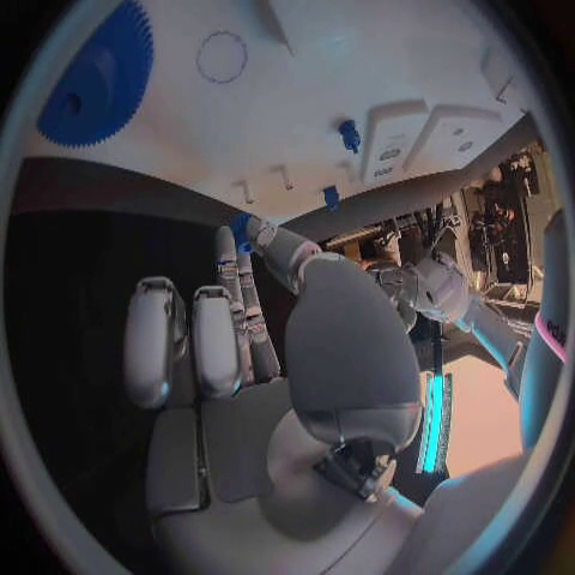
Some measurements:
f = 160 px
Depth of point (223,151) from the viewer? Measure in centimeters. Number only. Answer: 9.9
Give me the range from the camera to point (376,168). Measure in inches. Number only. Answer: 6.2
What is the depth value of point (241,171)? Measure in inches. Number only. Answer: 5.0
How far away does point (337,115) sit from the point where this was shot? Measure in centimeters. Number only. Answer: 9.0
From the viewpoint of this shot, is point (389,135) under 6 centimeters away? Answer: no
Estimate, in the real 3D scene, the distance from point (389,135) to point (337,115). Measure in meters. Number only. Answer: 0.059
